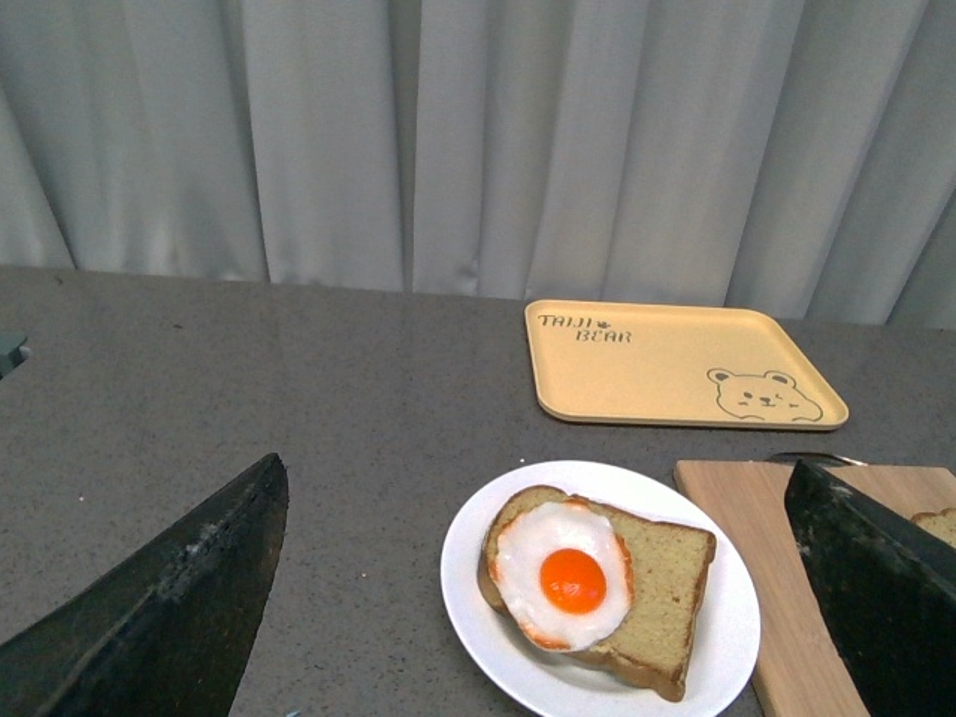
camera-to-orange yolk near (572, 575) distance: 0.346 m
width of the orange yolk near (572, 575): 0.039 m
